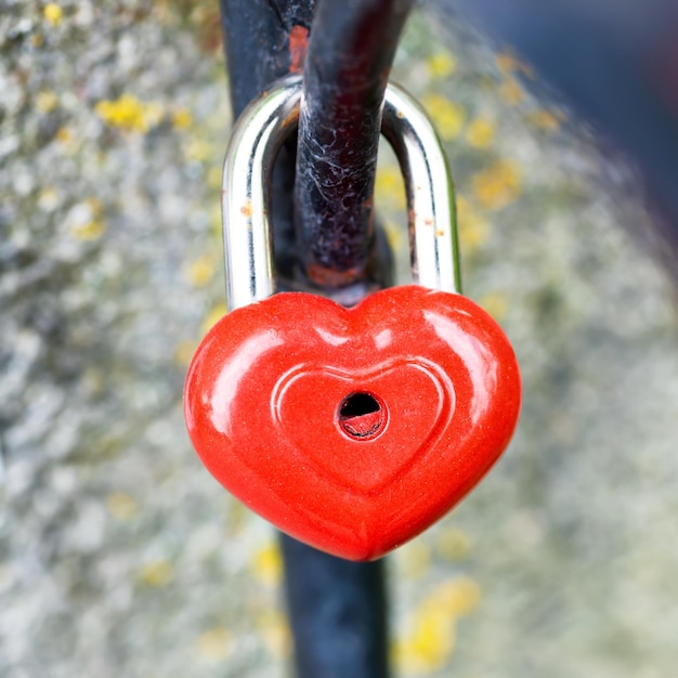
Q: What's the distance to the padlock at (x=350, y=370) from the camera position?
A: 16.2 cm
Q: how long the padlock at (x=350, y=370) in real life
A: 7.2 cm
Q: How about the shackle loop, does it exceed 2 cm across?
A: yes
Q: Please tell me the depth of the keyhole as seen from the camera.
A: 16.3 cm
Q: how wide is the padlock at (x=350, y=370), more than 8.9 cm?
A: no
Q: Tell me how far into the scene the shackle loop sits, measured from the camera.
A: 16.5 cm
